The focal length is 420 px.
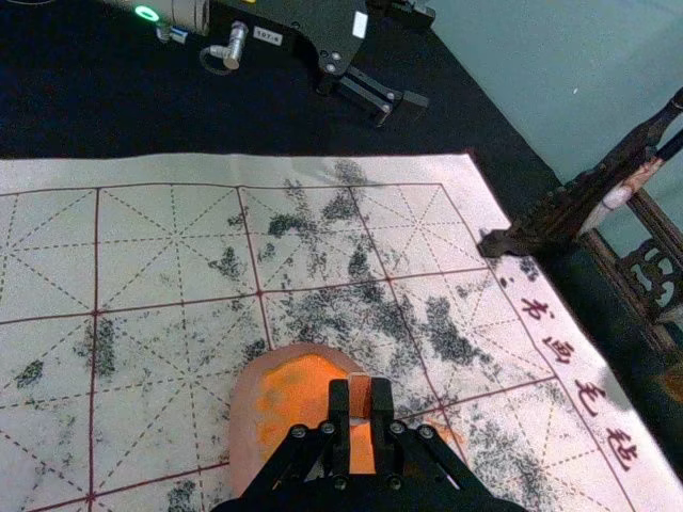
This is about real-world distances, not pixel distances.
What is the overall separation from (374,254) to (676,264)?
0.646 ft

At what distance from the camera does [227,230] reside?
12.08 inches

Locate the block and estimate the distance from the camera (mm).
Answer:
[360, 398], 155 mm

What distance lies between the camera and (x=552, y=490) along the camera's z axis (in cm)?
25.1

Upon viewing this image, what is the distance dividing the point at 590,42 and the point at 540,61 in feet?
0.194

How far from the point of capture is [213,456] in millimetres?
219

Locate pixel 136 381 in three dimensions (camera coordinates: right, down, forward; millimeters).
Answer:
(-112, 69, 230)

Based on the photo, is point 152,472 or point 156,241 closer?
point 152,472

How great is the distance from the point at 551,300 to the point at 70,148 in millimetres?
399

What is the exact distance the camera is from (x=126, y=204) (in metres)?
0.298

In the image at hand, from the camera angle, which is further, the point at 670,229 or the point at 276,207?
the point at 276,207

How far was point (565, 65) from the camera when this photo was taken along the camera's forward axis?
1.478 feet

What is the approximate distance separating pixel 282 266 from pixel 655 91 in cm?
36.8

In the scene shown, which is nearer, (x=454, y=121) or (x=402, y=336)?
(x=402, y=336)

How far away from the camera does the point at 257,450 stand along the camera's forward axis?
0.215 m

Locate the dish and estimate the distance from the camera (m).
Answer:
[243,428], 0.220 m

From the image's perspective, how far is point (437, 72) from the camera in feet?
1.808

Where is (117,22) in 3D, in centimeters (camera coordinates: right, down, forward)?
(-22.8, -24.1, 42.9)

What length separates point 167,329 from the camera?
0.831 ft
